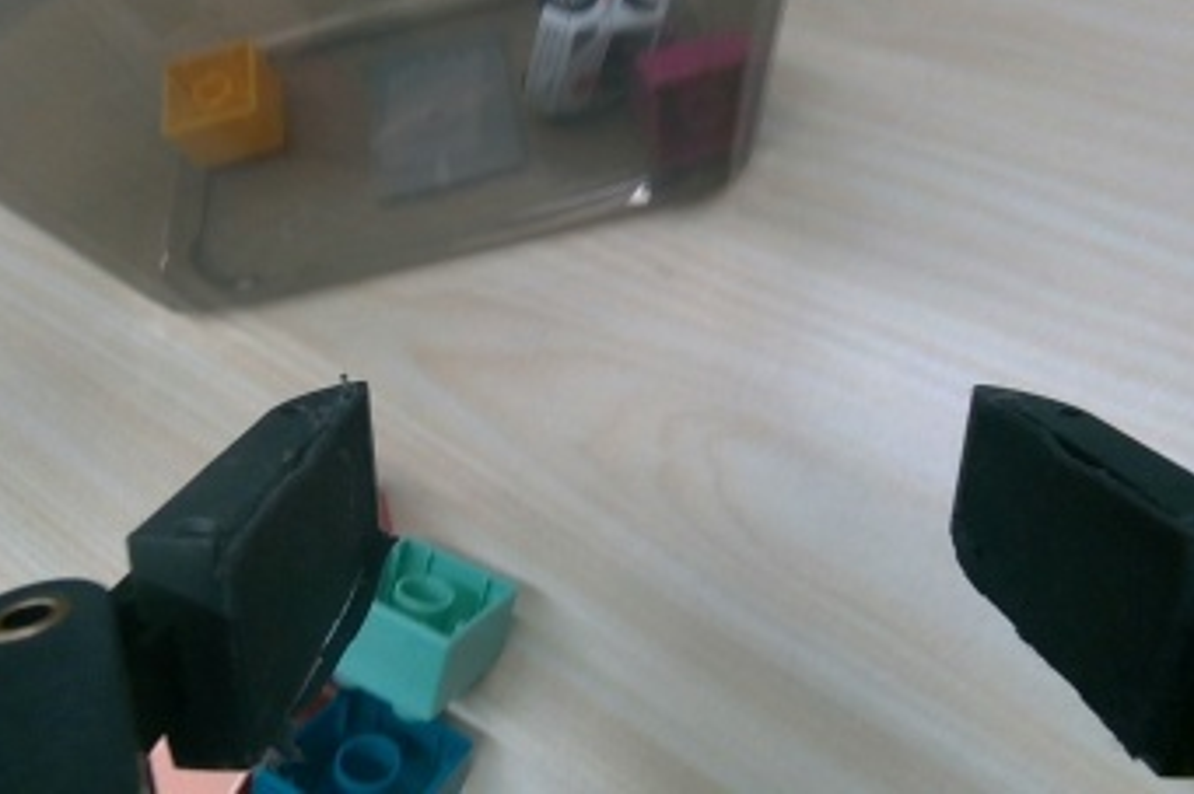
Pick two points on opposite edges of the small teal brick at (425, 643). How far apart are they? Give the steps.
True size ≈ 3.7 cm
Opposite edges: (396, 709), (464, 559)
Size in pixels = sqrt((464 - 396)^2 + (709 - 559)^2) = 165 px
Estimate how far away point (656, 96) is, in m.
0.188
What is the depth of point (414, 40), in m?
0.281
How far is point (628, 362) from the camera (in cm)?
21.2
